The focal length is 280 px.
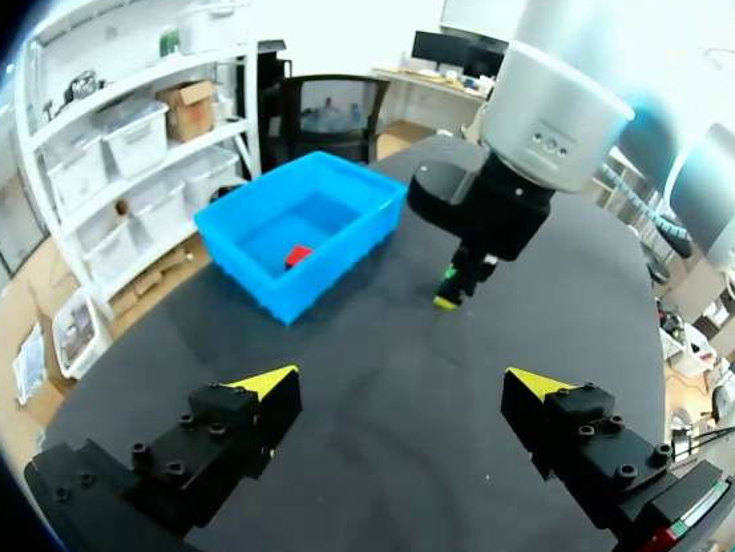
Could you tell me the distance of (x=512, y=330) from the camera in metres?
0.30

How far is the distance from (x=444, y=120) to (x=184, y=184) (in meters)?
2.82

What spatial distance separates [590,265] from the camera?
0.40 meters

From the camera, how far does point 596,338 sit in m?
0.29

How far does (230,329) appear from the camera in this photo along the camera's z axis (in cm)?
27.3

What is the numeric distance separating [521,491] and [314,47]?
2.59m

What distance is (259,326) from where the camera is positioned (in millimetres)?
280

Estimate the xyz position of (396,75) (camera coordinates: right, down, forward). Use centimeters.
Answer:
(21.5, -186.0, 211.2)

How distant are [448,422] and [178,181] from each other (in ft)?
4.88

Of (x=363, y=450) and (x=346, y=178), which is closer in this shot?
(x=363, y=450)

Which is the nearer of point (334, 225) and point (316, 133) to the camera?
point (334, 225)

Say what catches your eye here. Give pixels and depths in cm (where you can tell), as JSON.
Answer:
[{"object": "blue box", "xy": [303, 230], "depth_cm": 38.5}, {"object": "red cube", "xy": [298, 258]}]

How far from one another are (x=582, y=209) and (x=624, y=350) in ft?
1.45

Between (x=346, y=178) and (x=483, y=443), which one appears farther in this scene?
(x=346, y=178)

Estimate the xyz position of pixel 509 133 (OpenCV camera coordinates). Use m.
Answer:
(0.084, -0.087, 0.139)

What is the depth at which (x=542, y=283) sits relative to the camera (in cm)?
35.8

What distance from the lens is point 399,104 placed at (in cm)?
290.9

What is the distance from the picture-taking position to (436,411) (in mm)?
232
